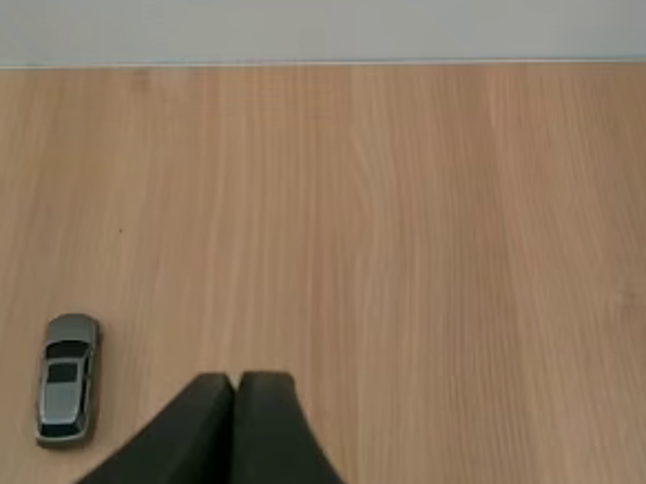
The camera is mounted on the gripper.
The depth of the spot at x=158, y=376 is 17 inches.
The depth of the spot at x=105, y=392 is 17 inches.
The depth of the spot at x=136, y=47 is 20 inches.
The depth of the spot at x=89, y=261 is 18 inches.
The depth of the spot at x=529, y=98 is 20 inches.
The depth of the spot at x=160, y=43 is 20 inches.
The distance from the camera to the spot at x=273, y=180 is 19 inches.
